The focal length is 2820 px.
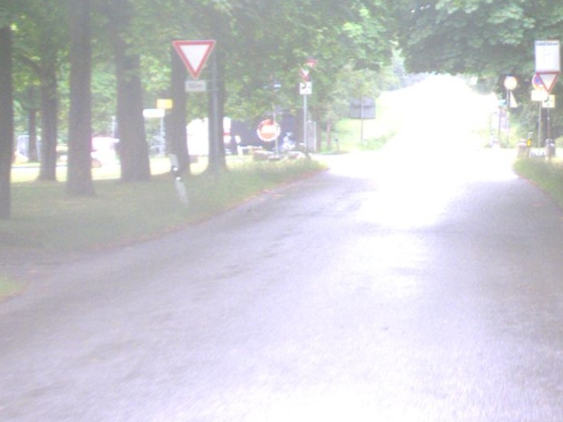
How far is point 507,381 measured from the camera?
15687 millimetres

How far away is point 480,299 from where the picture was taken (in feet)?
72.7

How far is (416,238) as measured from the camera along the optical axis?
32431 mm

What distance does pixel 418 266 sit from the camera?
2714 centimetres

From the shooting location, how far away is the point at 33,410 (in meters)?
14.9

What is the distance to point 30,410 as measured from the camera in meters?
14.6

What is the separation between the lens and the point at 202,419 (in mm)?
13968

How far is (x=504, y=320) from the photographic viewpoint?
794 inches
